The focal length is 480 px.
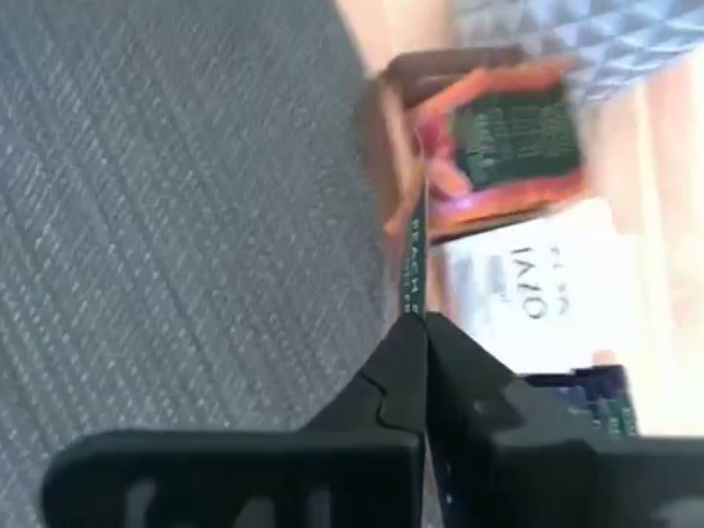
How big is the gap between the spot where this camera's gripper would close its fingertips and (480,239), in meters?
0.126

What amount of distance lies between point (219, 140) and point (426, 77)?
0.112 metres

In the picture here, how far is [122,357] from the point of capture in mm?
240

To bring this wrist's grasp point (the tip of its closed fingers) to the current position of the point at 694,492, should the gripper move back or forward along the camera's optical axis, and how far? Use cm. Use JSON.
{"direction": "back", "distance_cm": 7.3}

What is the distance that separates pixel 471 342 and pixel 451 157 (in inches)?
5.90

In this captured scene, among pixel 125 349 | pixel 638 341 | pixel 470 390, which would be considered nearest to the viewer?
pixel 470 390

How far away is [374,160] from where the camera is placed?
26.9cm

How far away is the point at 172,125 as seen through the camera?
253 millimetres

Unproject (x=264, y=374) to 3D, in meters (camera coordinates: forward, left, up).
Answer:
(0.252, 0.045, -0.058)

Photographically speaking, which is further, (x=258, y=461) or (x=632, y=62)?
(x=632, y=62)

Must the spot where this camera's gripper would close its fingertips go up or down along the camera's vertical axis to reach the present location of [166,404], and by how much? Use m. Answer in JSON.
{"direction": "down", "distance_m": 0.051}

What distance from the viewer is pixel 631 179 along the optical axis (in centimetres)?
30.7

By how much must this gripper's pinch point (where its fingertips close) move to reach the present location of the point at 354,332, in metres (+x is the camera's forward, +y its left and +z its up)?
(0.155, 0.015, -0.019)

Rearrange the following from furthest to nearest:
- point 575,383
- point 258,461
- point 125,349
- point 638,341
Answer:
point 638,341 > point 125,349 > point 575,383 > point 258,461

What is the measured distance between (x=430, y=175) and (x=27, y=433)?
225mm

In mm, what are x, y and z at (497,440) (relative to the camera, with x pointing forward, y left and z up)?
(59, -18, -22)

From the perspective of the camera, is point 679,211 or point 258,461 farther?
point 679,211

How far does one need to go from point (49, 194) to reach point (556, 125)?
0.805 feet

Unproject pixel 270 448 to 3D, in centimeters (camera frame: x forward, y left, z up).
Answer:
(3.6, 0.6, -1.4)

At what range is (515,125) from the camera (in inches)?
8.53

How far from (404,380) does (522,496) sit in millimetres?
25

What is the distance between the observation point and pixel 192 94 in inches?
10.08

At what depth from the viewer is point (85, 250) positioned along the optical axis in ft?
0.789

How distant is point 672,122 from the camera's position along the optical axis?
0.317m

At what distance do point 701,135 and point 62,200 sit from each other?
40.1cm

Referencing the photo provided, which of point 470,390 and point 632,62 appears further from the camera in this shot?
point 632,62

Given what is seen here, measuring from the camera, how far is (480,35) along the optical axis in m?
0.272
